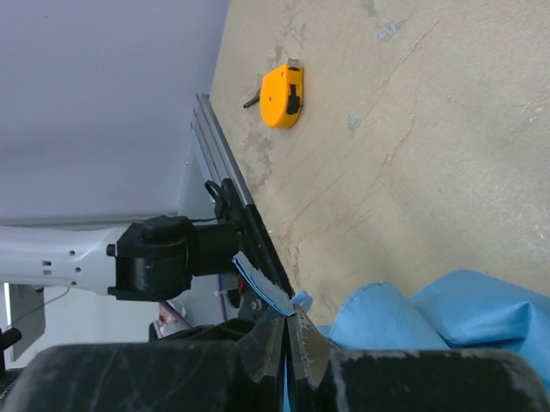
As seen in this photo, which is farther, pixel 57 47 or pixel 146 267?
pixel 57 47

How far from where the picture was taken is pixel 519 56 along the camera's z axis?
176 mm

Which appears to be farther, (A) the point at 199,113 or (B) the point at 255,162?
(A) the point at 199,113

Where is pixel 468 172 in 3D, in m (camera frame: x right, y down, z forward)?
(0.108, -0.019, 0.203)

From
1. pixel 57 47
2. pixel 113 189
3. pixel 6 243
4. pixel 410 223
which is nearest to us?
pixel 410 223

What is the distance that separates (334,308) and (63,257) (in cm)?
27.8

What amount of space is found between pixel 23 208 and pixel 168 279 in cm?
43.9

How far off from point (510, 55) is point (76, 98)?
1.893 ft

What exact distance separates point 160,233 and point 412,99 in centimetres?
28.4

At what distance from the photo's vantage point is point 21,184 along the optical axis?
0.64 metres

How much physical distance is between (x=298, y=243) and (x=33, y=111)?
46.1 centimetres

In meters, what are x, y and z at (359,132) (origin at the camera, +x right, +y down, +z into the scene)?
(0.065, -0.057, 0.286)

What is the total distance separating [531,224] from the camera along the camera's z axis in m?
0.17

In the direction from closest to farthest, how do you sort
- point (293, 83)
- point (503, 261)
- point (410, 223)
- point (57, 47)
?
point (503, 261) → point (410, 223) → point (293, 83) → point (57, 47)

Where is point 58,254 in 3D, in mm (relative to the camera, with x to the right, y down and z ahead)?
(-220, 49, 385)

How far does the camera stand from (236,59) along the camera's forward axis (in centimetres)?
50.6

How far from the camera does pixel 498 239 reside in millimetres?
189

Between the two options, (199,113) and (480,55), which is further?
(199,113)

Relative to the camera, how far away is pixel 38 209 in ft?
2.27

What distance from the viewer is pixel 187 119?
66.7 cm

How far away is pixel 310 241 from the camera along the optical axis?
35.4 centimetres

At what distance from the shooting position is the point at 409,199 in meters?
0.24

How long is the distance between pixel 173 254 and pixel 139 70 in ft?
1.07
